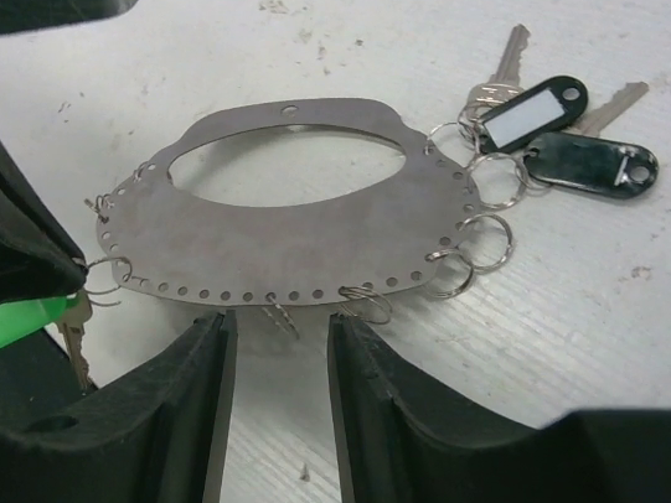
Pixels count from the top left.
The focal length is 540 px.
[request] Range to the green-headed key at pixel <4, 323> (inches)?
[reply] The depth is 8.0 inches.
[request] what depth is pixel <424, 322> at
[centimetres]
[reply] Its depth is about 22.4 centimetres.
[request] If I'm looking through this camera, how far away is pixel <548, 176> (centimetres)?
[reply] About 22.4 centimetres.
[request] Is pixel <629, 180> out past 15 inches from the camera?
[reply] No.
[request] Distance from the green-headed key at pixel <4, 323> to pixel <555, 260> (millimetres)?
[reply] Best guess: 219 millimetres.
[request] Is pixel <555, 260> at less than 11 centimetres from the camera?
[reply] No.
